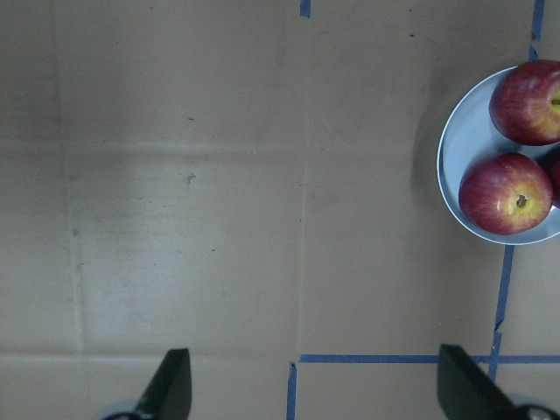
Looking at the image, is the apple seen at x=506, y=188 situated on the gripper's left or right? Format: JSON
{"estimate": "right"}
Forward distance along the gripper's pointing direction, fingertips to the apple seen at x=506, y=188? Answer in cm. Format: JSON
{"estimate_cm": 21.3}
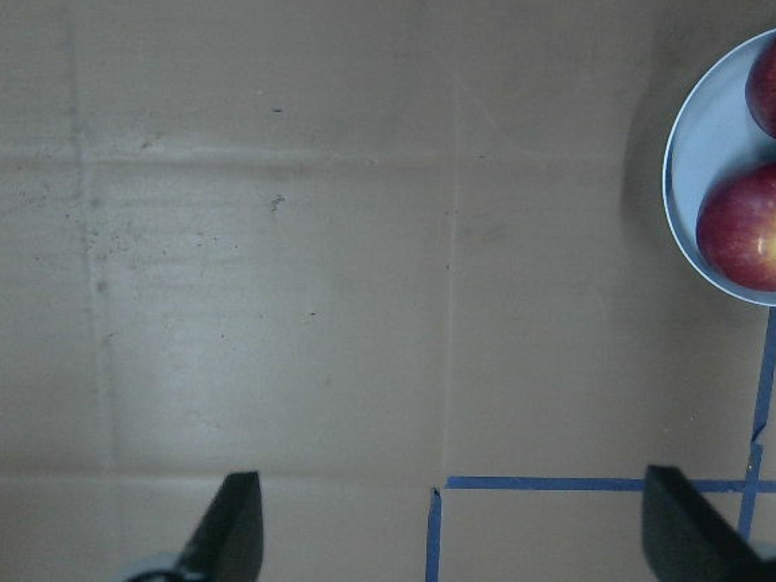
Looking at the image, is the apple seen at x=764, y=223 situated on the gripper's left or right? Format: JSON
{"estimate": "right"}
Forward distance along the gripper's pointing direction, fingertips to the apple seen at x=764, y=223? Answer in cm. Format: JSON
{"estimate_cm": 20.7}
